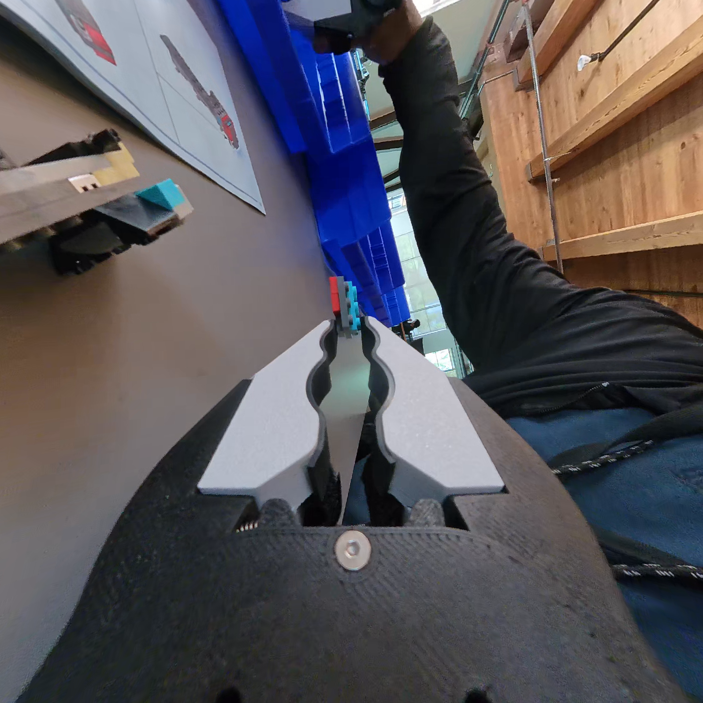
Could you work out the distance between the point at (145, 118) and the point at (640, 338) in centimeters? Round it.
~42cm
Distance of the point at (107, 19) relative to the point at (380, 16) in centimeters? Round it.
~31cm
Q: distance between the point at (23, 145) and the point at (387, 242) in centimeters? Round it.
~57cm
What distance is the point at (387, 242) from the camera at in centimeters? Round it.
~60cm
